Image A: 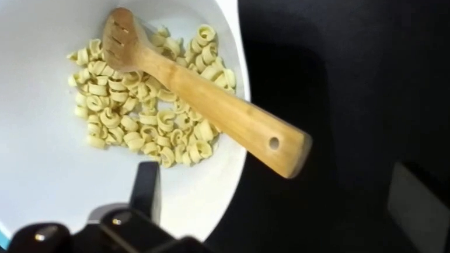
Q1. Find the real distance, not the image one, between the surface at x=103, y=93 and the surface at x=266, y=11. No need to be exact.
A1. about 19 centimetres

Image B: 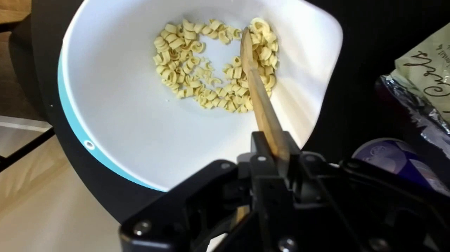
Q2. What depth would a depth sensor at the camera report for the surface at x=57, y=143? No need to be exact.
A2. about 134 centimetres

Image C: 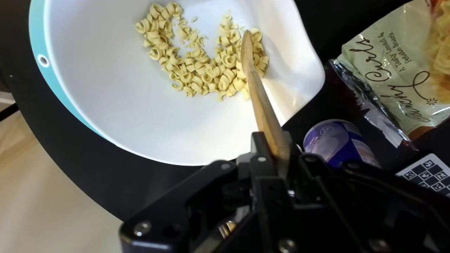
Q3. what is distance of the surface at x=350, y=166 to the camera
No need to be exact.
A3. about 12 centimetres

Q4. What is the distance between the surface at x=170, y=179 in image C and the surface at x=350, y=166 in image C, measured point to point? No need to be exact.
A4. about 55 centimetres

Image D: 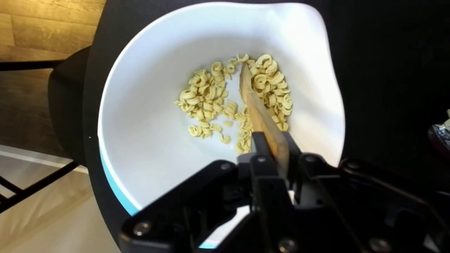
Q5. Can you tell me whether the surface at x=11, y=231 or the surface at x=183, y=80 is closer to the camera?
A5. the surface at x=183, y=80

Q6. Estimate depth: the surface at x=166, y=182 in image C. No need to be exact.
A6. about 63 centimetres

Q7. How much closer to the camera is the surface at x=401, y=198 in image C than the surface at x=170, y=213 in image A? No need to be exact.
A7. 31 centimetres

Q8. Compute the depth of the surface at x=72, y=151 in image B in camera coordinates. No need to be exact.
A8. about 57 centimetres

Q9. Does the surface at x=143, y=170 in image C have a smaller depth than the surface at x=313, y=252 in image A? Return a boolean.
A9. false

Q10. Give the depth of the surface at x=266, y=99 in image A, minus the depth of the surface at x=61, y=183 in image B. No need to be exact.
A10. -68 centimetres

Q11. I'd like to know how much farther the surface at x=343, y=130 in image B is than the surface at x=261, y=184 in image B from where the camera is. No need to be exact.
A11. about 36 centimetres

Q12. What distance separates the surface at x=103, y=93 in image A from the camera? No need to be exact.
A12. about 46 centimetres

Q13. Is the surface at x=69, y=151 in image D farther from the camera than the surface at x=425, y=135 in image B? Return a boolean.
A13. true

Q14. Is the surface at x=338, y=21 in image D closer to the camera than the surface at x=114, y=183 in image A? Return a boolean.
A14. true

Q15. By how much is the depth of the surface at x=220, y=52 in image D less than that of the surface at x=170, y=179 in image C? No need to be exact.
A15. 25 centimetres

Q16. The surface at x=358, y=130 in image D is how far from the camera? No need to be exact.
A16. about 42 centimetres

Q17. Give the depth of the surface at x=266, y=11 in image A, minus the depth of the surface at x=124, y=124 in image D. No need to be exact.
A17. 7 centimetres

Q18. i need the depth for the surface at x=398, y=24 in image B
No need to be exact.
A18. about 37 centimetres

